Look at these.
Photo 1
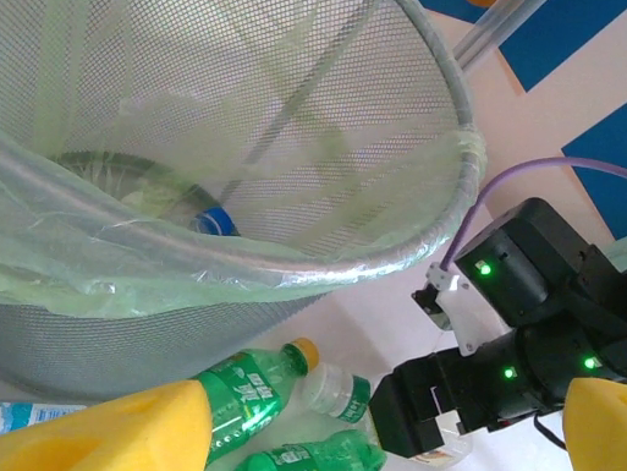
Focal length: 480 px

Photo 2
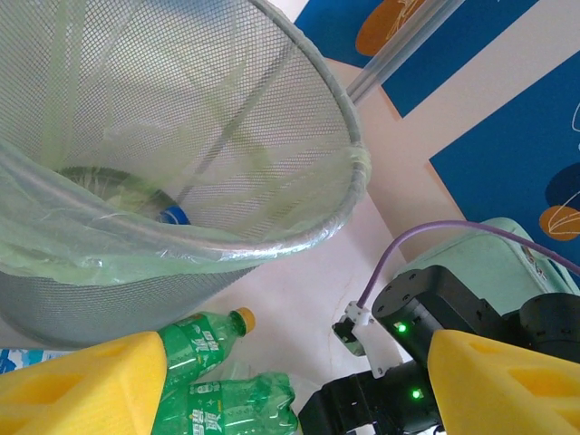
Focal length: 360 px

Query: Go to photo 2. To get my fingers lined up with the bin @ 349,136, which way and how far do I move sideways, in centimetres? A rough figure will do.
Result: Right 4 cm
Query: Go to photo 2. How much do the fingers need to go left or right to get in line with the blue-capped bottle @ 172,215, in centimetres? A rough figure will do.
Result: Left 16 cm
